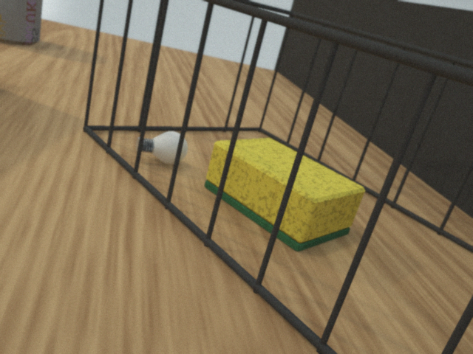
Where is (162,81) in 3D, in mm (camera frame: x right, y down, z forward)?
(-104, -135, 644)

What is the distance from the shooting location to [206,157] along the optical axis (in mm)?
407

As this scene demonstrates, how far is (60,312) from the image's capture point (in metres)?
0.193

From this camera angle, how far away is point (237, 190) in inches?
12.62

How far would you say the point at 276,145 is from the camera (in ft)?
1.178

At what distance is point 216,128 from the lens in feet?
1.577

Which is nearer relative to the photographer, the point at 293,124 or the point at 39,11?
the point at 293,124

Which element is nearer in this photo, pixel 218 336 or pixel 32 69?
pixel 218 336

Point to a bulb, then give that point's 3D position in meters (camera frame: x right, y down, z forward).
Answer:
(164, 147), at (-0.056, -0.023, 0.355)

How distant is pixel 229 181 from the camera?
0.325 meters

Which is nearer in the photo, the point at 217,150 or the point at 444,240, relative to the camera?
the point at 217,150

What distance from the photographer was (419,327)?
0.810 ft

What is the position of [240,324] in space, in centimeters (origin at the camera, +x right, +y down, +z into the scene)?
(0.2, 6.9, 21.4)

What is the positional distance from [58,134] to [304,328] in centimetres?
25.8

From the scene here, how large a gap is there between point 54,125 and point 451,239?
0.340 meters

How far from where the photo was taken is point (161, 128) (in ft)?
1.433

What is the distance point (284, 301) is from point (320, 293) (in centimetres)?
2.6

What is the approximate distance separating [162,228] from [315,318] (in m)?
0.104
